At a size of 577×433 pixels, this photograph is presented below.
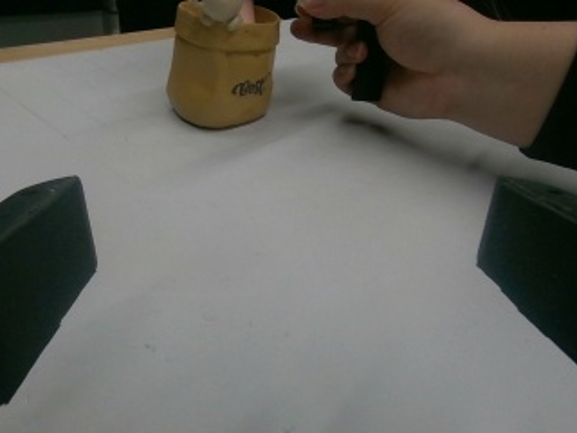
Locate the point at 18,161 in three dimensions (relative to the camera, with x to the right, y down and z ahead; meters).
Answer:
(-0.166, -0.034, 0.231)

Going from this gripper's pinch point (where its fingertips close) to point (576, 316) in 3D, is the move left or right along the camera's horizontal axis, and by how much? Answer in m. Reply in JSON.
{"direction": "right", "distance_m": 0.052}

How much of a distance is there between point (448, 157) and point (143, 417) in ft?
0.972

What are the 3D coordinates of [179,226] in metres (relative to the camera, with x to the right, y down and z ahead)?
(-0.060, 0.005, 0.211)

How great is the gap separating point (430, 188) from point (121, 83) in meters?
0.277

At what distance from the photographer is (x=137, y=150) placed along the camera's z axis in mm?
263

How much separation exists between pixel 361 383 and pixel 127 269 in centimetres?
11.6

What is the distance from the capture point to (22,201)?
0.231 ft

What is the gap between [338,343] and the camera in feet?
0.559

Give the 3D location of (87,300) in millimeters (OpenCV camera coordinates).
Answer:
(-87, 36, 165)

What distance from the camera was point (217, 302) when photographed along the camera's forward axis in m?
0.177

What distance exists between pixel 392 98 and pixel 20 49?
380 millimetres

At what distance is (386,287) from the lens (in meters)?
0.202

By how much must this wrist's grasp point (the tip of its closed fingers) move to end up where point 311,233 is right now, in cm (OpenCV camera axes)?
(1.4, 1.4, 11.8)

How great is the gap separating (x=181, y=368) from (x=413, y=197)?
0.193 m

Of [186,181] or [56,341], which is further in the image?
[186,181]

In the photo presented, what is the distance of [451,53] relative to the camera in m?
0.269

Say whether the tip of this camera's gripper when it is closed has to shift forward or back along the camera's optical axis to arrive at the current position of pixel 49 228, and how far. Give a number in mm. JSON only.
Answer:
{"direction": "back", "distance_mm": 38}

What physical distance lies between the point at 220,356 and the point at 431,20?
0.808ft

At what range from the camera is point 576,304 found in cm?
7.1

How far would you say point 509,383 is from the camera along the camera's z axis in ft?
0.558

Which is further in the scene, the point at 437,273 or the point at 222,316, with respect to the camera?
the point at 437,273

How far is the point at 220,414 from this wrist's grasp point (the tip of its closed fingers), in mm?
84

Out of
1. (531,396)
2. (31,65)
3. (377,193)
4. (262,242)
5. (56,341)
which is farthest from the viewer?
(31,65)

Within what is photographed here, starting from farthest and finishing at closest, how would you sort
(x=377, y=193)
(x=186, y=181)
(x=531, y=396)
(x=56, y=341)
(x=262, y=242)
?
(x=377, y=193) > (x=186, y=181) > (x=262, y=242) > (x=531, y=396) > (x=56, y=341)

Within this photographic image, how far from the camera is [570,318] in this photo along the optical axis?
72 mm

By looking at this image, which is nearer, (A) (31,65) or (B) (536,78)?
(B) (536,78)
